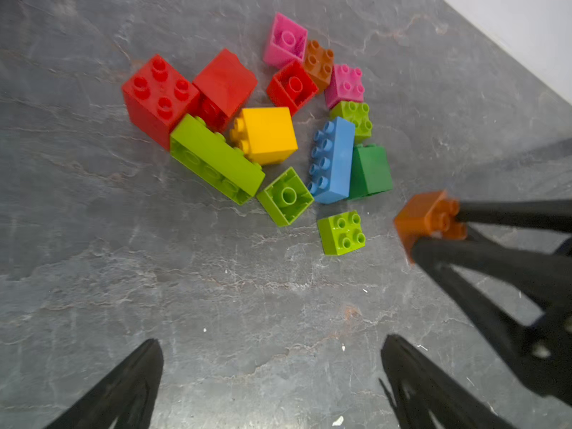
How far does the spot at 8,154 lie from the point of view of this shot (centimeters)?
13.2 centimeters
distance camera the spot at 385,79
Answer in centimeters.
29.4 centimeters
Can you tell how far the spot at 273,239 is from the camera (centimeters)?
20.0 centimeters
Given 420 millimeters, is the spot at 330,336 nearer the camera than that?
Yes
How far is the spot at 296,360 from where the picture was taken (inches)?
7.7 inches
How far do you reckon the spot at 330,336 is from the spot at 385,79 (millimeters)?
274 millimeters
